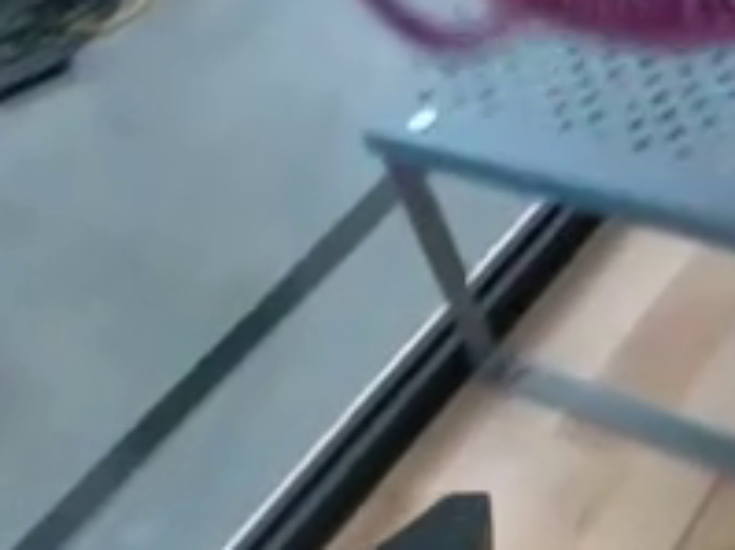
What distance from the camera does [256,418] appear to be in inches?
72.55

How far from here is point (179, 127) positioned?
2552 millimetres

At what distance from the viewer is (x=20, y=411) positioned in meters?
2.068

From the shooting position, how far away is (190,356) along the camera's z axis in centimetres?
201.3

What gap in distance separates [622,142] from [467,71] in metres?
0.082

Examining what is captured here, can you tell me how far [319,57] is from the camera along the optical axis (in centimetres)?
256.0

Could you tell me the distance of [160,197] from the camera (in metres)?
2.391

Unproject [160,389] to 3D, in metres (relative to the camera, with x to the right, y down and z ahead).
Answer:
(-0.315, 0.184, 1.978)

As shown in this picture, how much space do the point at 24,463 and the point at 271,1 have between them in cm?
128.1

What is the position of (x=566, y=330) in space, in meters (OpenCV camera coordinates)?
(0.089, 0.025, 0.526)

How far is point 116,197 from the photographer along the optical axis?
2444mm

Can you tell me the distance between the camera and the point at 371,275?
199.3 cm

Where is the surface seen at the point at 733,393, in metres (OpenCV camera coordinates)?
(0.147, 0.047, 0.464)

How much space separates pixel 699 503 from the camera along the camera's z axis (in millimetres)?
432
